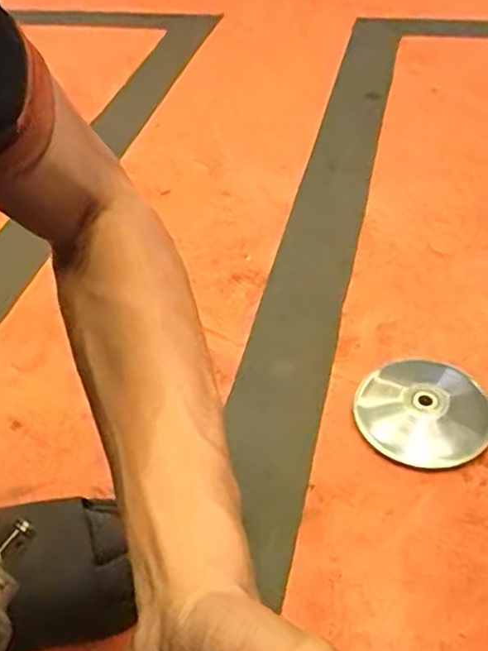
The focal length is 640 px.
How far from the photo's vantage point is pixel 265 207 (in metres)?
0.904

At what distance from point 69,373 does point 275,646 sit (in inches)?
21.30

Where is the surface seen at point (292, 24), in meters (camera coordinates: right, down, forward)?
(0.122, -0.756, 1.632)

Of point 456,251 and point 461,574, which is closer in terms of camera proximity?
point 461,574

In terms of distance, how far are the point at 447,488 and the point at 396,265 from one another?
331 mm

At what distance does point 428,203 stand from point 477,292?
0.210 metres

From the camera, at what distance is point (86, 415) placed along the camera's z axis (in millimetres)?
674

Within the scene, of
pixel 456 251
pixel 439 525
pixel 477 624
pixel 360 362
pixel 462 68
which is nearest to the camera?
pixel 477 624

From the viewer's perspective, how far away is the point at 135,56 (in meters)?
1.405

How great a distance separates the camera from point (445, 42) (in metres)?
1.239

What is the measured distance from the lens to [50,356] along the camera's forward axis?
0.724 meters

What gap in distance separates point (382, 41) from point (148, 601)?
4.126ft

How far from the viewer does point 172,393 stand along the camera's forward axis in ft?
1.012

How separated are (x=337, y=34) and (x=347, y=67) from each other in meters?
0.353

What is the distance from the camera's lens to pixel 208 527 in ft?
0.874

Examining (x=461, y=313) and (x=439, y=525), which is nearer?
(x=439, y=525)

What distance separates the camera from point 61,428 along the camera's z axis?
661 millimetres

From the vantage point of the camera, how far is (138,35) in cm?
137.9

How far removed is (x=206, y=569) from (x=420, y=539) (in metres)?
0.344

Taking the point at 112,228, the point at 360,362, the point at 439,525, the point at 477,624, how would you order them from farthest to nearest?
the point at 360,362 → the point at 439,525 → the point at 477,624 → the point at 112,228

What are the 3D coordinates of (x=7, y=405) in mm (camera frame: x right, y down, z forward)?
(-251, 86, 687)

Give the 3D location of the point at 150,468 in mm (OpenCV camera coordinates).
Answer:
(-42, 65, 289)
